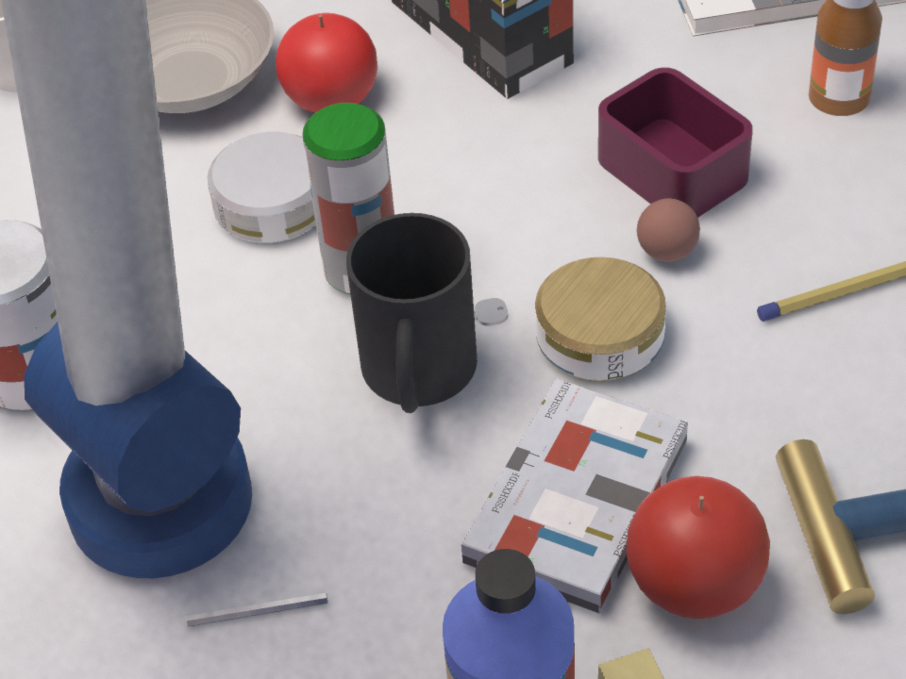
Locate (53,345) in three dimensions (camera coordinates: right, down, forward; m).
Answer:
(-0.229, 0.004, 1.070)

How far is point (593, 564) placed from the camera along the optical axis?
109.1 centimetres

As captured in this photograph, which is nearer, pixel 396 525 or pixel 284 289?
pixel 396 525

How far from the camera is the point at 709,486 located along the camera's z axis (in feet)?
3.48

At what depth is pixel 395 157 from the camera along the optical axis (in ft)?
4.46

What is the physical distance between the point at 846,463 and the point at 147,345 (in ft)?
1.44

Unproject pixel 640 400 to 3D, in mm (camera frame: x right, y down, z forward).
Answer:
(120, 39, 1197)

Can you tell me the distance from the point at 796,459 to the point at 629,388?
0.422 feet

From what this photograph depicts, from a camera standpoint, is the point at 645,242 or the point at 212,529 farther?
the point at 645,242

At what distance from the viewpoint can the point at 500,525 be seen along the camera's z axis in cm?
111.3

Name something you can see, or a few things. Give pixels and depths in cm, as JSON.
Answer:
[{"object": "can", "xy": [262, 188], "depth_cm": 129.5}, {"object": "key", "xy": [491, 311], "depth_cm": 125.0}]

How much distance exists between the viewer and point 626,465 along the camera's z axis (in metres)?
1.14

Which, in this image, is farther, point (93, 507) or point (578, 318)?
point (578, 318)

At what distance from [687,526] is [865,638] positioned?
0.428ft

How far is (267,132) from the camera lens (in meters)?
1.33

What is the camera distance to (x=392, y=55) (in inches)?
56.49

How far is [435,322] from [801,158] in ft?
1.12

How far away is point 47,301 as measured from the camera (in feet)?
3.81
